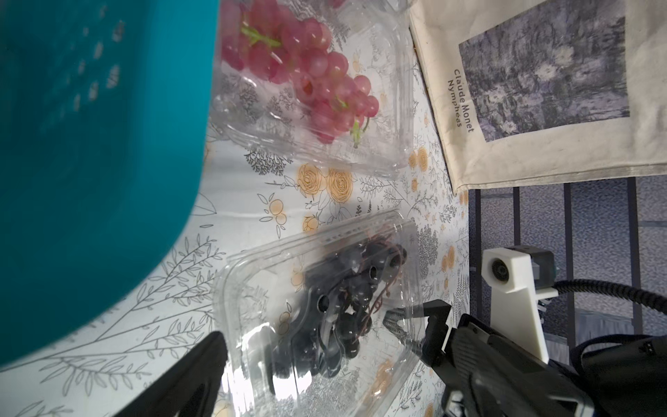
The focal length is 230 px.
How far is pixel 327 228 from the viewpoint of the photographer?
0.228 metres

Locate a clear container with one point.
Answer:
(252, 288)

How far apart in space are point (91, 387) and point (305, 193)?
0.530 feet

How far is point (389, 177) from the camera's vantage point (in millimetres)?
315

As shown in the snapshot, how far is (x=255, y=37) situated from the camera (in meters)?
0.153

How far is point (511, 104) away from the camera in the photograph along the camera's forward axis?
1.179ft

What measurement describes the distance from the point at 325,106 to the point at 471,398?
17.9cm

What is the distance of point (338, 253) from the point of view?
0.232m

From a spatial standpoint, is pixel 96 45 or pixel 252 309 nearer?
pixel 96 45

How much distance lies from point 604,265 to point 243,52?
72.2 centimetres

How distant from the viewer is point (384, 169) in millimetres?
306

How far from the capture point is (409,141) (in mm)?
362

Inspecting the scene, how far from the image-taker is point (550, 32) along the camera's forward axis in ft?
0.923

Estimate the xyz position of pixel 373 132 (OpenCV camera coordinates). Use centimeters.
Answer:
(4.5, -8.6, 28.9)

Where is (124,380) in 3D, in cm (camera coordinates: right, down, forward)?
(-10.9, 8.3, 12.0)

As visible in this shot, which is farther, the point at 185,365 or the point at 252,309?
the point at 252,309

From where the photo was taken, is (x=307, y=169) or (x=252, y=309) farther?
(x=307, y=169)

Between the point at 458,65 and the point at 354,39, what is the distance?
206 millimetres
